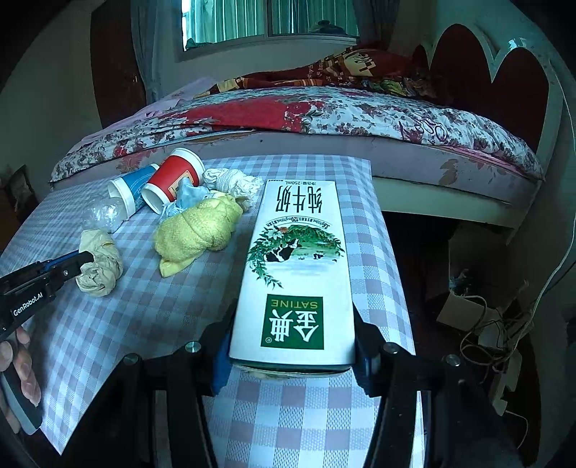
What's the as-the-crow-flies distance from the surface at (294, 61) to the surface at (276, 77) in inches? No need to be exact. Say it as you would aloud. Seventeen inches
What's the as-the-crow-flies distance from the surface at (121, 308) to the surface at (363, 279) in inches? No need to be exact. Say it as you would aloud. Nine inches
What's the as-the-crow-flies distance from the surface at (248, 82) to the surface at (379, 390) in inches? No need to be exact. Say it as you would aloud. Fifty-two inches
What's the range from the camera to the surface at (351, 117) in inches? No need to be exact. Say it as you would aloud. Fifteen inches
Tell me if the surface at (276, 77) is nearer to the camera than 20 inches. No
Who's closer to the camera, the surface at (121, 308) or the surface at (294, 61)? The surface at (121, 308)
